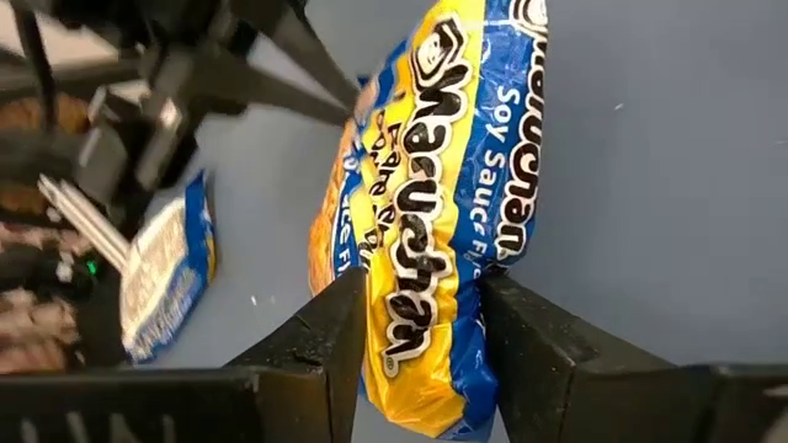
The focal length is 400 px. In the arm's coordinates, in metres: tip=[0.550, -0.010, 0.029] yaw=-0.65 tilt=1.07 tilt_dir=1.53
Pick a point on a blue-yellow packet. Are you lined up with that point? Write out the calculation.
Blue-yellow packet: at (430, 196)
Where the gripper would land if lowered vertically: (431, 288)
Gap right in the picture ≈ 0.017 m
Gap up in the picture ≈ 0.016 m
Picture right, in the arm's axes = (cos(yaw), sin(yaw)) = (cos(-0.65), sin(-0.65)) = (0.796, -0.605)
Picture up, in the arm's axes = (-sin(yaw), cos(yaw)) = (0.605, 0.796)
Move = gap right × picture right + gap up × picture up = 0.017 × (0.796, -0.605) + 0.016 × (0.605, 0.796) = (0.023, 0.002) m
Goal = tip + move = (0.550, -0.010) + (0.023, 0.002) = (0.573, -0.008) m
Length of the move = √(0.023² + 0.002²) = 0.023 m
Lined up (within 0.02 m)? 0.023 ≥ 0.02, so no
